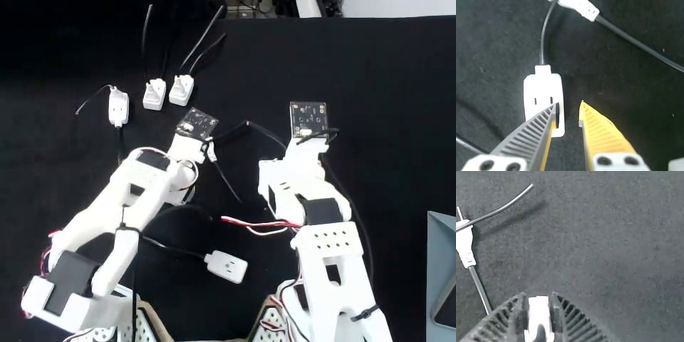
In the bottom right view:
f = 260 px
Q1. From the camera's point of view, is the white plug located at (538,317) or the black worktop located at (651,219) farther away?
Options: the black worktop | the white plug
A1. the black worktop

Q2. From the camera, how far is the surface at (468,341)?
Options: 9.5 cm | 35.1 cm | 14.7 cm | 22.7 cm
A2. 9.5 cm

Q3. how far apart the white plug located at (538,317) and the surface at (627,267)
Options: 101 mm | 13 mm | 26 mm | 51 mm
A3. 101 mm

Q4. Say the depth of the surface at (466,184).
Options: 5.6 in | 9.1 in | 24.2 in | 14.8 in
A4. 9.1 in

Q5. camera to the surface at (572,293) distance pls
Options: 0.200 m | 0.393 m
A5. 0.200 m

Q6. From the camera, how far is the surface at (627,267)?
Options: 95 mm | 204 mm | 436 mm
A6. 204 mm

